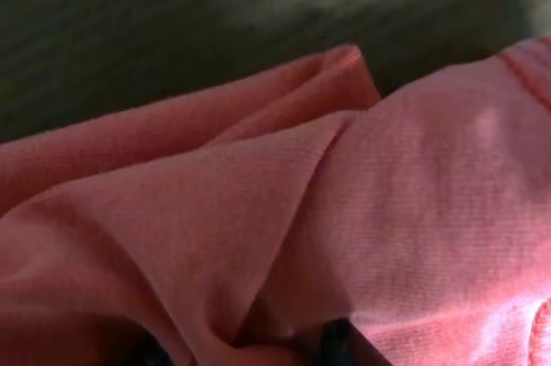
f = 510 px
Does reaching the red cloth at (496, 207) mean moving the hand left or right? Right
